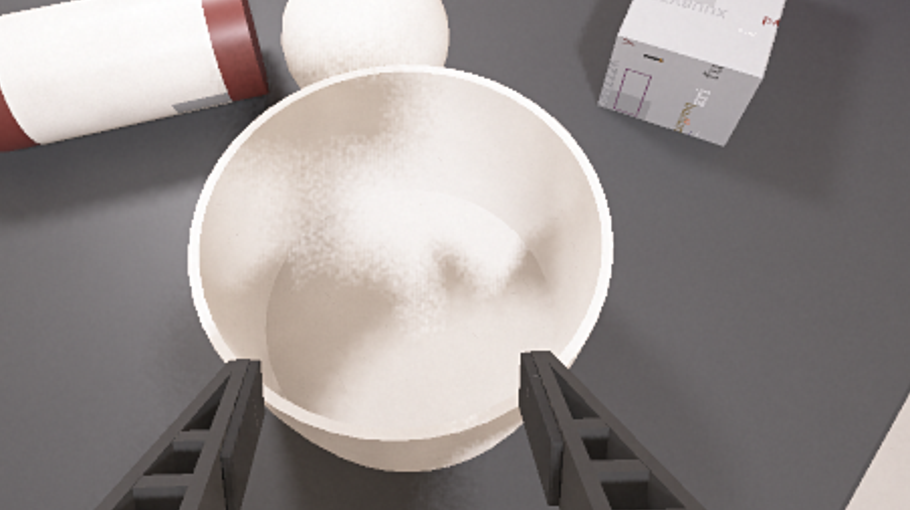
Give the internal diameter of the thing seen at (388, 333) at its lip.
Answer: 4.4in
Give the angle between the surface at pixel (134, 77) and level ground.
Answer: 62°
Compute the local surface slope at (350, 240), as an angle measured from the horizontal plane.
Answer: 0°
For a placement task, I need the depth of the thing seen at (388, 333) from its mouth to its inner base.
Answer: 2.6in
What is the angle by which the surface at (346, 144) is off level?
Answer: 86°
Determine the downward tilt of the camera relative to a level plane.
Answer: 63°
